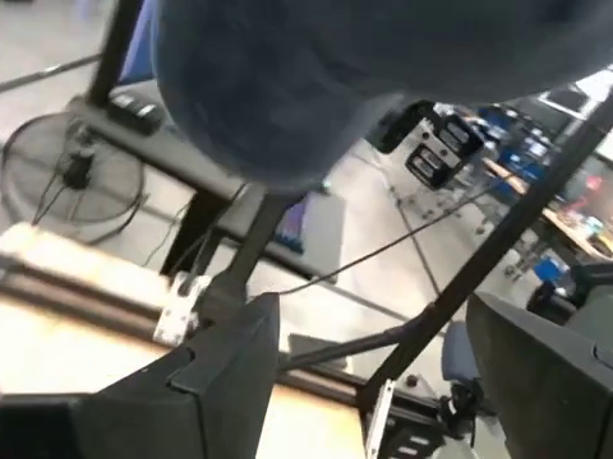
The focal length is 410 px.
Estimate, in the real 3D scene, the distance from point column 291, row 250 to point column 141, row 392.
1.066 meters.
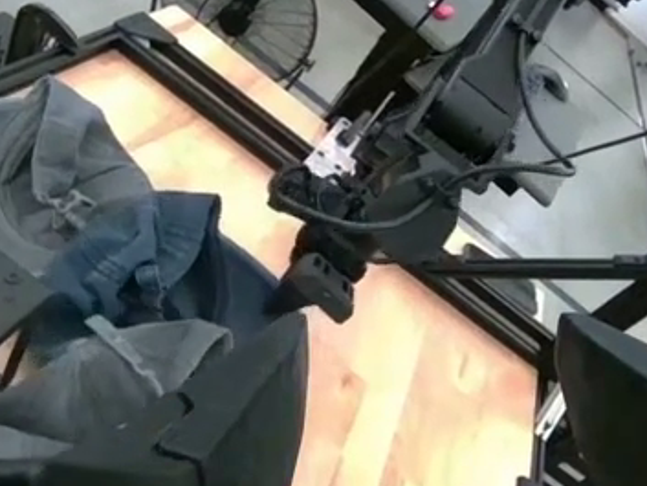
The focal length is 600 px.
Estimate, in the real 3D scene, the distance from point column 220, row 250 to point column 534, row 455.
0.464 meters.
